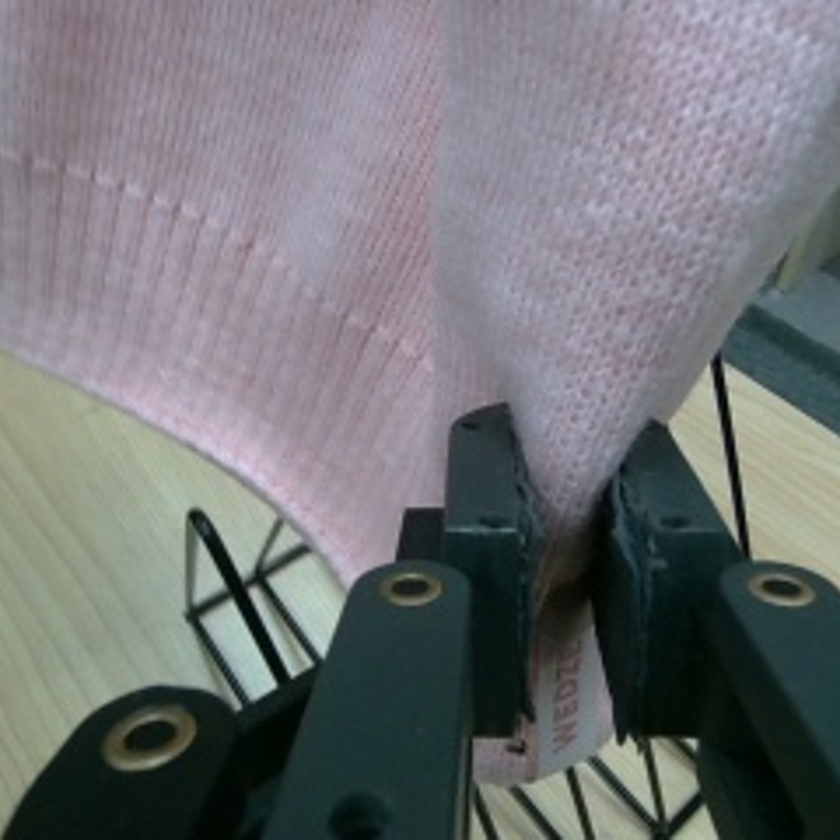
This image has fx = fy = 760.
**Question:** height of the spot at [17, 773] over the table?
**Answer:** 0 cm.

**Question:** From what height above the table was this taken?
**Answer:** 30 cm.

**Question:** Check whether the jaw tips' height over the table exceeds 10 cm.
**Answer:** Yes.

